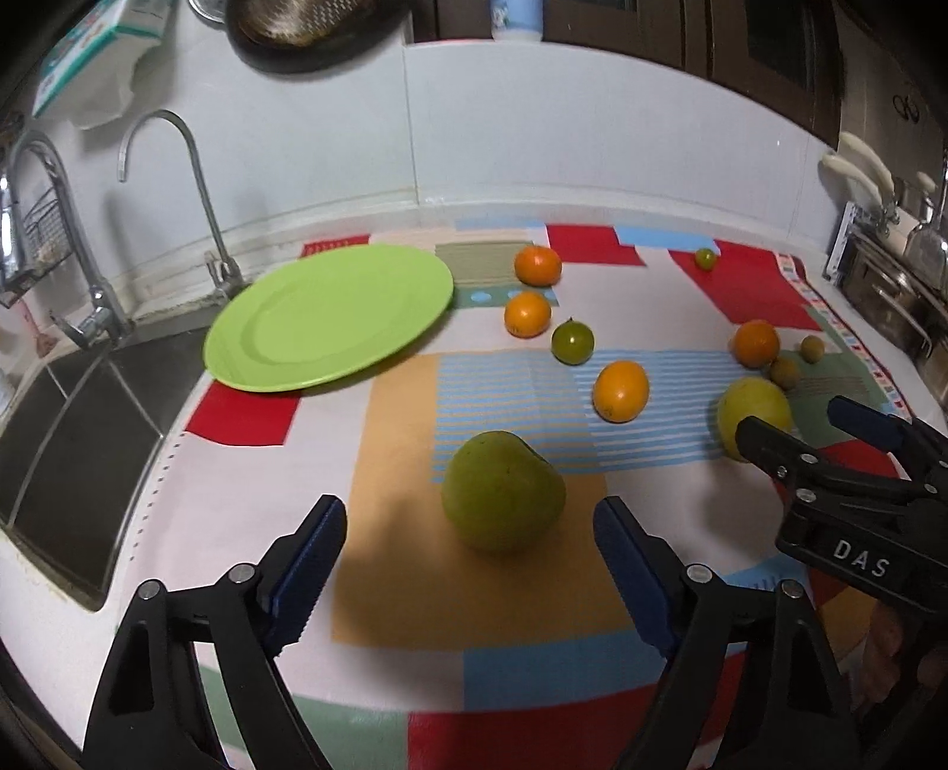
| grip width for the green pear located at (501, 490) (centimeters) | 4.6 |
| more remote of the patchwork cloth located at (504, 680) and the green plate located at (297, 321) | green plate |
